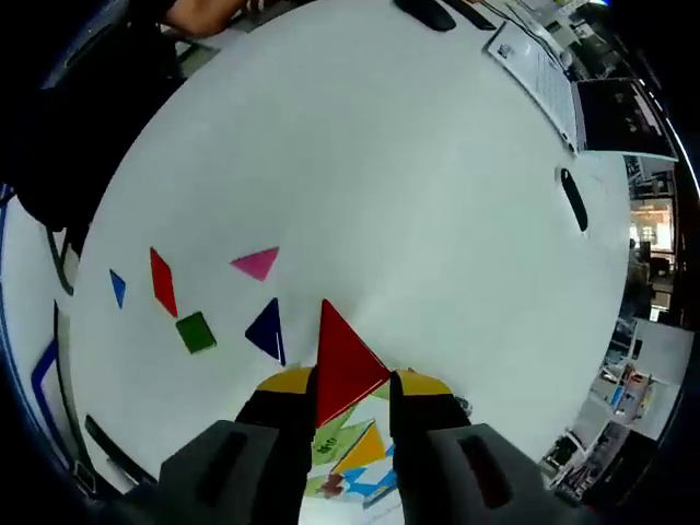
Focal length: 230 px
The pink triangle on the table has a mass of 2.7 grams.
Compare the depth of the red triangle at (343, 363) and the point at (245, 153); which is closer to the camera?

the red triangle at (343, 363)

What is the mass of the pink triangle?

The pink triangle has a mass of 2.7 grams.

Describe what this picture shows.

A wide-angle view from a gripper shows a red triangle between its jaws above a white table, with several small coloured shapes, a laptop and some dark objects around it.

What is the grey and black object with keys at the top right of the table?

It is an open laptop.

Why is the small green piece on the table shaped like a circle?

The green piece is not a circle; it has four straight sides, like a square.

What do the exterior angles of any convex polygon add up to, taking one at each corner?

They add up to 360 degrees.

